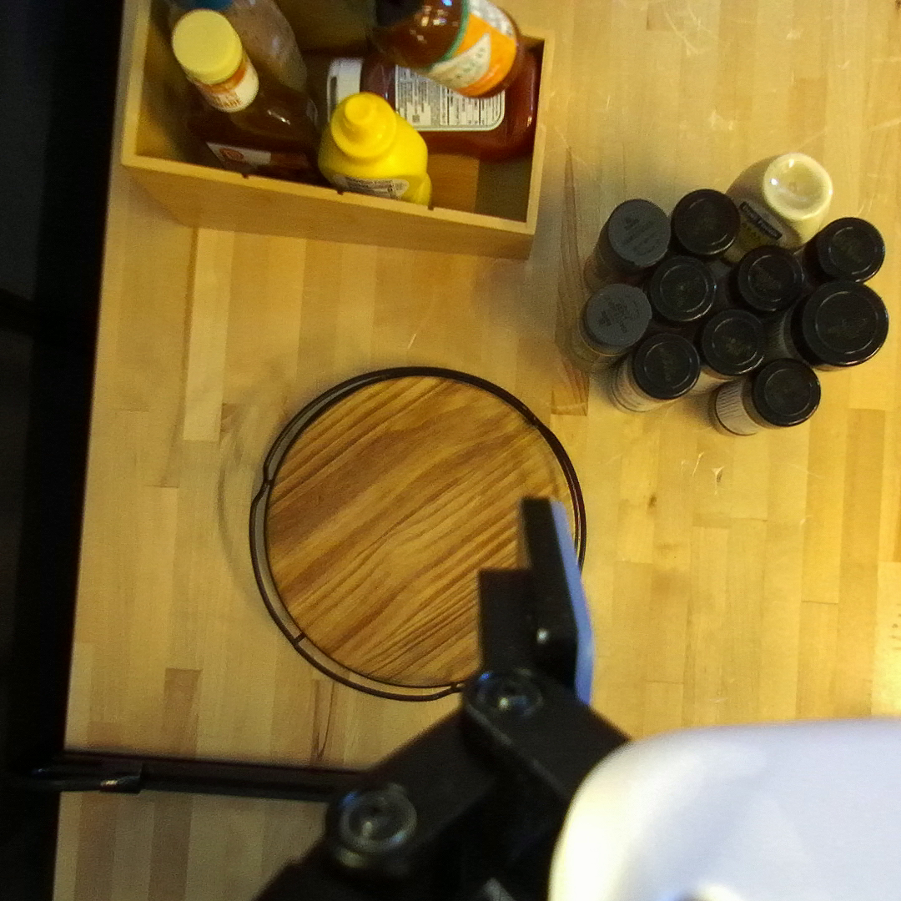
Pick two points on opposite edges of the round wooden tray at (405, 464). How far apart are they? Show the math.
Physical size ~ 24.5 cm
Edges: (292, 641), (518, 400)
Size in the image = sqrt((518 - 292)**2 + (641 - 400)**2) = 330 px
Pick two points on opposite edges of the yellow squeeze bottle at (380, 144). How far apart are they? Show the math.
Physical size ~ 6.0 cm
Edges: (371, 193), (388, 102)
Size in the image = sqrt((388 - 371)**2 + (193 - 102)**2) = 93 px
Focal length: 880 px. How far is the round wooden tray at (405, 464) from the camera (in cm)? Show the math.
Distance = focal length * physical size / size in the image = 880 * 24.5 / 330 = 65.3 cm
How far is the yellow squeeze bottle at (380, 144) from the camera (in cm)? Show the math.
Distance = focal length * physical size / size in the image = 880 * 6.0 / 93 = 56.8 cm
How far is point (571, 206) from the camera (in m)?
0.676
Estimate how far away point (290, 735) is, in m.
0.669
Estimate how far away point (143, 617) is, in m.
0.674
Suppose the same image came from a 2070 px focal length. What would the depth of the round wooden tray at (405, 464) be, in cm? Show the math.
Distance = focal length * physical size / size in the image = 2070 * 24.5 / 330 = 153.7 cm
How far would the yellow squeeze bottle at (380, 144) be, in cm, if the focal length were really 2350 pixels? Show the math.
Distance = focal length * physical size / size in the image = 2350 * 6.0 / 93 = 151.6 cm
